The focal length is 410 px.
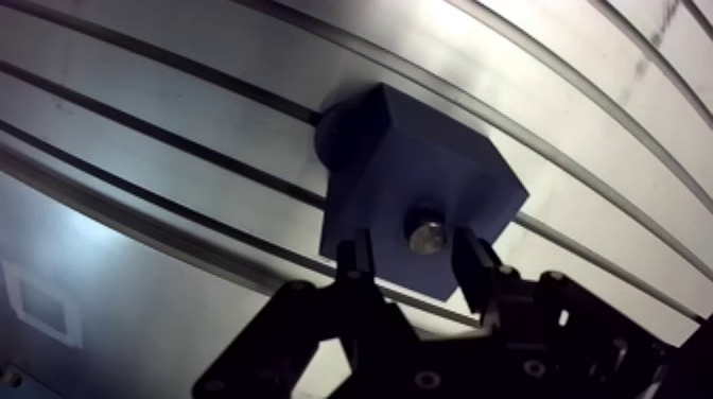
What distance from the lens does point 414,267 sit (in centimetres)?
19.3

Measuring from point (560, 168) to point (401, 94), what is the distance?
0.400 ft

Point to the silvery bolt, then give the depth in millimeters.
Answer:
(427, 232), 174 millimeters

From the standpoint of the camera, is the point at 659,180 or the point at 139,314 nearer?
the point at 659,180

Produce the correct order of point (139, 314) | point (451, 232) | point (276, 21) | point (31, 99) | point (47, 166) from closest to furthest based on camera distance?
point (451, 232)
point (276, 21)
point (31, 99)
point (47, 166)
point (139, 314)

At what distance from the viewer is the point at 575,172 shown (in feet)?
0.81

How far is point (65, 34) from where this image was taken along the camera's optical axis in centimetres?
20.3

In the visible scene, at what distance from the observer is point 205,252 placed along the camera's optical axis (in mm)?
287

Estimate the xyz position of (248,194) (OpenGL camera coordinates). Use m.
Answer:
(-0.060, 0.006, -0.260)

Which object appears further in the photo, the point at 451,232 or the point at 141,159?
the point at 141,159

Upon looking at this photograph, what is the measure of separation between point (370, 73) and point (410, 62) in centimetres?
2.3

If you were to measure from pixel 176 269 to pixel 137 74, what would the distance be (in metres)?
0.14

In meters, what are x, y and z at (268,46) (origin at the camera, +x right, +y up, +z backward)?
(-0.040, 0.087, -0.211)

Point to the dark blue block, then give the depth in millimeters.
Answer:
[393,159], 167 millimeters

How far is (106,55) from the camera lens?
8.36 inches

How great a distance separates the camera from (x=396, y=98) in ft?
0.66

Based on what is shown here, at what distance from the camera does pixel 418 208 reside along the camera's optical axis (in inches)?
6.99

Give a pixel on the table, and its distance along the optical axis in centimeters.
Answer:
(594,116), 22.1 centimeters

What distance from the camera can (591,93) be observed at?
0.22 m

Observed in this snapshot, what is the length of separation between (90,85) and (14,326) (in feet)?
1.09
